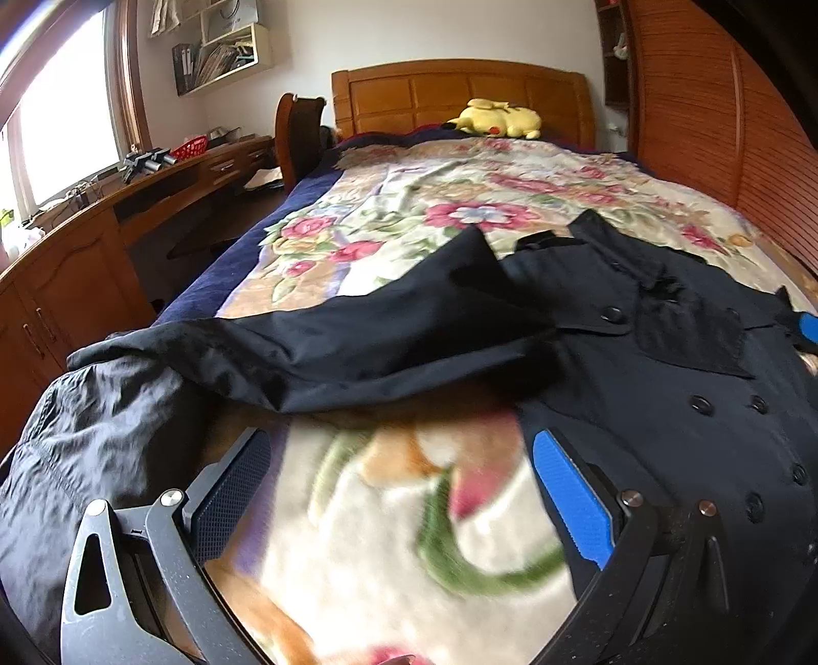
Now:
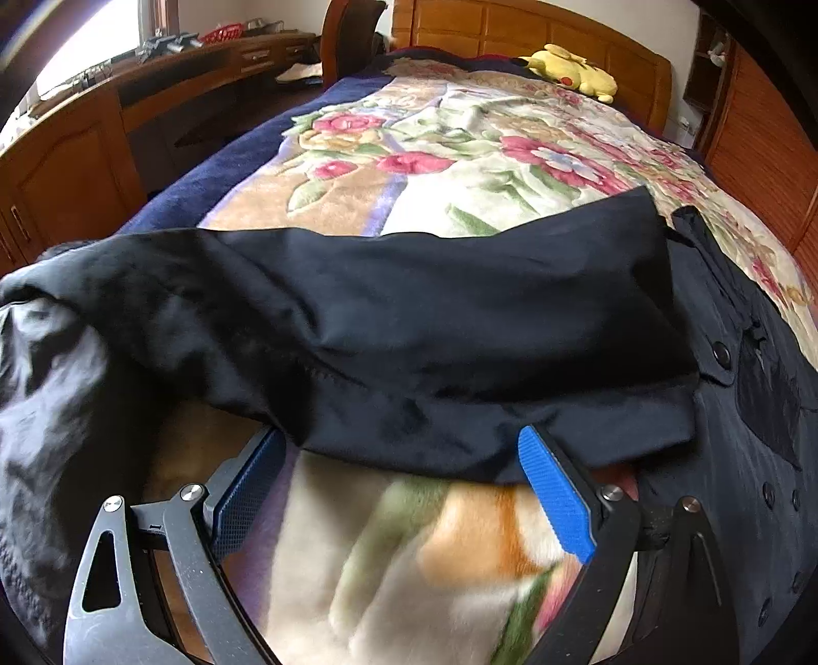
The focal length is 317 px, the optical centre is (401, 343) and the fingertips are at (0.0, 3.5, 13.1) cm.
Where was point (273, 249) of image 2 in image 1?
[264, 323]
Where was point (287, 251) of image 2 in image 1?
[272, 324]
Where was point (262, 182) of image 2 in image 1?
[252, 285]
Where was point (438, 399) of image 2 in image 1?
[358, 380]
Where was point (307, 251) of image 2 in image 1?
[283, 321]
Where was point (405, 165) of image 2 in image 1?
[349, 255]
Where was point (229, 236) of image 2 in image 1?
[237, 320]
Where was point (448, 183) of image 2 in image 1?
[378, 261]
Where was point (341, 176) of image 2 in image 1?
[305, 272]
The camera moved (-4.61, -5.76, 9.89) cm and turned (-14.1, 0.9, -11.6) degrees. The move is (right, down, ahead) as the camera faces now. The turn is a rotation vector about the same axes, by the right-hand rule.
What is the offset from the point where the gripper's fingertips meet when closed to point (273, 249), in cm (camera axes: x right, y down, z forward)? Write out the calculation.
In image 1: (264, 323)
Lens distortion: small
Without the rotation = (264, 323) rotated by (14.1, -0.9, 11.6) degrees = (265, 212)
Disparity in y = 212 - 249 = -37 px
Pixels from centre = 212 - 343 = -131 px
Depth = (focal length × move down - pixels from centre × move ahead) / disparity = (317 × (-5.76) - (-131) × 9.89) / (-37) = (-1825.92 - (-1295.59)) / (-37) = -530.33 / (-37) = 14.3 cm
Right of the camera ≈ -6.3 cm
Down from the camera ≈ -4.7 cm
Offset = (right, down, depth) - fingertips = (-6.3, -4.7, 14.3) - (0.0, 3.5, 13.1) = (-6.3, -8.2, 1.2) cm
Is that point where the fingertips would close? no
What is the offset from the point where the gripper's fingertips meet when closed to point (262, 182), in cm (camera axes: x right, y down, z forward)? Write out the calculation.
In image 1: (252, 285)
Lens distortion: too large to triangulate
Depth ≈ 25.1 cm
Right of the camera ≈ -13.1 cm
Down from the camera ≈ -15.2 cm
Offset = (right, down, depth) - fingertips = (-13.1, -15.2, 25.1) - (0.0, 3.5, 13.1) = (-13.1, -18.7, 12.0) cm
Is that point where the fingertips would close? no
